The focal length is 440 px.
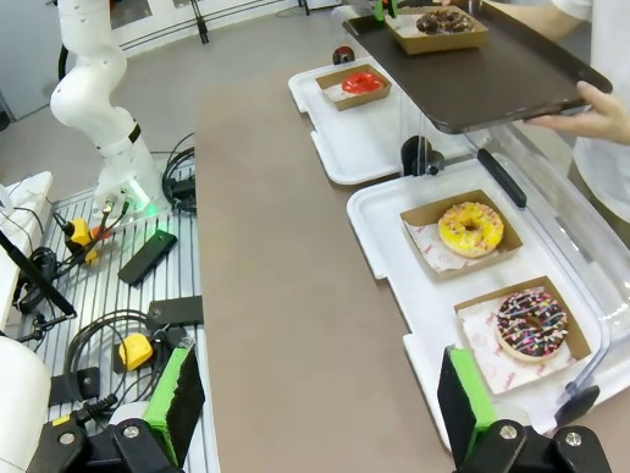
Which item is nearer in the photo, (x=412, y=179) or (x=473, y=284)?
(x=473, y=284)

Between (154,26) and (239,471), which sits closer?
(239,471)

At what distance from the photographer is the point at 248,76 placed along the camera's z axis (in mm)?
3017

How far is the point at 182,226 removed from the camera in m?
0.998

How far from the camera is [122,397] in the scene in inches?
27.86

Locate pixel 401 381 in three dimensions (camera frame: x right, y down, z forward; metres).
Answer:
(0.107, 0.178, 0.518)

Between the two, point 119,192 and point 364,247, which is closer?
point 364,247

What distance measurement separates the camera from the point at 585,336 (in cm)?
49.1

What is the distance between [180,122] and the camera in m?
2.726

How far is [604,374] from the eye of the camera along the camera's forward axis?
446mm

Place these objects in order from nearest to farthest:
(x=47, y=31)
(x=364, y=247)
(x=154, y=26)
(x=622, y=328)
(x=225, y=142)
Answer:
(x=622, y=328), (x=364, y=247), (x=225, y=142), (x=47, y=31), (x=154, y=26)

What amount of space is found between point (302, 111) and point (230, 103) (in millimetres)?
237

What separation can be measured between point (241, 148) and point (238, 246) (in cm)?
28.2

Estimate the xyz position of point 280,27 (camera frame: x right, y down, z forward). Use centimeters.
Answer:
(-29.7, -185.9, 363.9)

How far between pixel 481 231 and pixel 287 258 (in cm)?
29.6

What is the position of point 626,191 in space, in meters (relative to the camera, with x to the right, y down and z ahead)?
(0.551, -0.077, 0.642)

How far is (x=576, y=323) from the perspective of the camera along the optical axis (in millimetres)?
483

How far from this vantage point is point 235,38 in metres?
3.667

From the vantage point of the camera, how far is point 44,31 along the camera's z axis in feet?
10.725

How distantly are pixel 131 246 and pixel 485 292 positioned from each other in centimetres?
78.4

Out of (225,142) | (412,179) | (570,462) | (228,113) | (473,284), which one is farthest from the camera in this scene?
(228,113)

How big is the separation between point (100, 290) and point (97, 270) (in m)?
0.066

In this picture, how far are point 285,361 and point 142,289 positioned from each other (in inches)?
18.38
